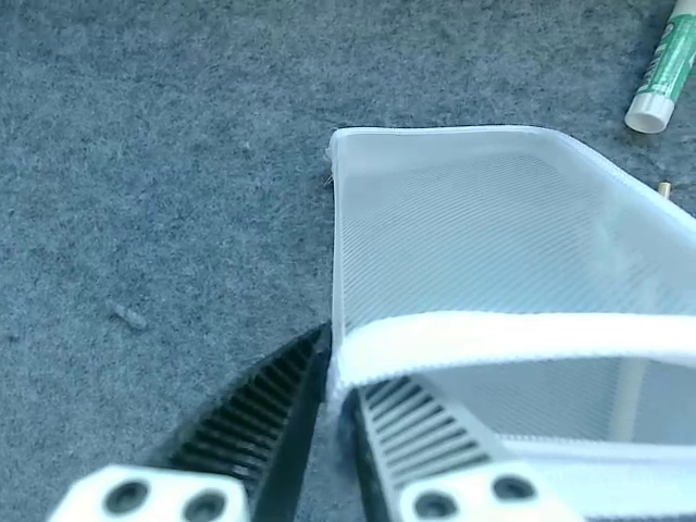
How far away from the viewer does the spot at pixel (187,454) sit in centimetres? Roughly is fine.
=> roughly 8 centimeters
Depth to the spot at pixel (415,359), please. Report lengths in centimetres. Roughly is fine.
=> roughly 10 centimeters
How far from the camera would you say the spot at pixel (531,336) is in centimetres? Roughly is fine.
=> roughly 10 centimeters
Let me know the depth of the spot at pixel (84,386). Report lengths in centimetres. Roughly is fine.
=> roughly 29 centimeters
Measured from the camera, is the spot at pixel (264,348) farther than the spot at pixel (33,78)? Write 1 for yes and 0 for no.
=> 0
